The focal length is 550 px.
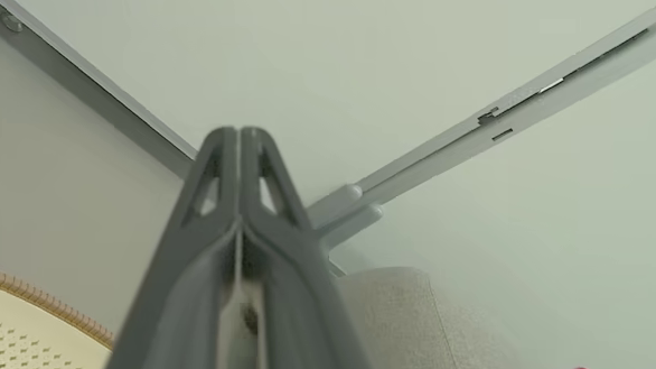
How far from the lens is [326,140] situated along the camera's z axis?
0.923 m

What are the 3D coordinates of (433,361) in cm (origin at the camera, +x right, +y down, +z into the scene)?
(11.5, 19.7, 67.4)

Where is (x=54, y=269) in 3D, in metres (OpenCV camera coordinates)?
(-0.335, 0.109, 0.643)

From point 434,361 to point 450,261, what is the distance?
512mm

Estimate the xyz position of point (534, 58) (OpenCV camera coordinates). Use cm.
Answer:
(30.4, -18.9, 86.6)

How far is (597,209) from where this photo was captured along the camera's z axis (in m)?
1.101

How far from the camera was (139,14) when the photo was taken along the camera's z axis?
72.0 cm

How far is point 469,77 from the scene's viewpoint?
2.865 feet

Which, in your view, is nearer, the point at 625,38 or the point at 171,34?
the point at 171,34

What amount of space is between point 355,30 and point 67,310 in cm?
53.9

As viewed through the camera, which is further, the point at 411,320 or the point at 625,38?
the point at 625,38

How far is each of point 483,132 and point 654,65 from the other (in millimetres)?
259

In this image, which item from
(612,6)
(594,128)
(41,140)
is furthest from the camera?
(594,128)

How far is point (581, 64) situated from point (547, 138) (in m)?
0.137

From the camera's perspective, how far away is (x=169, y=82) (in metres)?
0.804

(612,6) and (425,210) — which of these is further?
(425,210)

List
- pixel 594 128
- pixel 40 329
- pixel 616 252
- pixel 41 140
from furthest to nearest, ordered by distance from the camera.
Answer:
pixel 616 252, pixel 594 128, pixel 41 140, pixel 40 329

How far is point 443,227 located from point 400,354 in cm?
45.0

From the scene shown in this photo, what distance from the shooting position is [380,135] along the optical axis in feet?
3.054

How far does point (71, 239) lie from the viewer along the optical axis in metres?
0.686

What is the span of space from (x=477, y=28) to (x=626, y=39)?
22.5cm

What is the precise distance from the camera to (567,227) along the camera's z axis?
1.130 m

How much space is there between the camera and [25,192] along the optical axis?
65.2cm
